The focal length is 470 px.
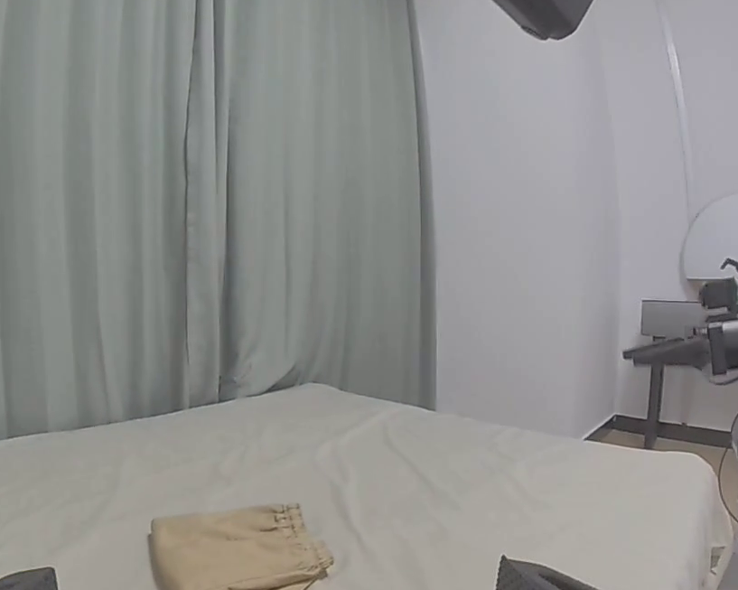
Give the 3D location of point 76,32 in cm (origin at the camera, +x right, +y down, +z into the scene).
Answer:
(-88.6, -87.2, 121.1)

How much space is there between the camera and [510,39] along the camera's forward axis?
2.204 meters

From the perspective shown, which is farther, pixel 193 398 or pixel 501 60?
pixel 501 60

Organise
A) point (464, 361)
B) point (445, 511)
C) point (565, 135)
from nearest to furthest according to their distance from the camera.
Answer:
point (445, 511) → point (565, 135) → point (464, 361)

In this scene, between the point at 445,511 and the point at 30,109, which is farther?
the point at 30,109

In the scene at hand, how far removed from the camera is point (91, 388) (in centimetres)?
128.5

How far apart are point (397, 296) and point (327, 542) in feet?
5.537

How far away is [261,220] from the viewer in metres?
1.746

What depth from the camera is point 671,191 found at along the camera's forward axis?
2.368 m

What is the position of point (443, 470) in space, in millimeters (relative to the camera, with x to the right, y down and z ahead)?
(177, 391, 1030)

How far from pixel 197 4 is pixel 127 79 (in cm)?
44.3

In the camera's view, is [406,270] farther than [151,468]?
Yes

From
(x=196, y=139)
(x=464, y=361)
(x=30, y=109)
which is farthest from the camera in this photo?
(x=464, y=361)

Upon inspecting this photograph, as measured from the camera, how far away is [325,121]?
1992 millimetres

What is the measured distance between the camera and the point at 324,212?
1992 mm

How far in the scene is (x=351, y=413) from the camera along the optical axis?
154.0 cm

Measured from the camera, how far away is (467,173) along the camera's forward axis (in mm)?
2374

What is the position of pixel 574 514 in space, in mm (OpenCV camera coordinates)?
(395, 392, 801)

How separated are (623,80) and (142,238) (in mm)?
2642

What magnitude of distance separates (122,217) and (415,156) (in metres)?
1.549

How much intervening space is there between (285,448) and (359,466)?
0.734 feet

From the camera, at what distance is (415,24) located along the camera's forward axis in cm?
249.7

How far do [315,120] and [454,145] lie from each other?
0.799 metres
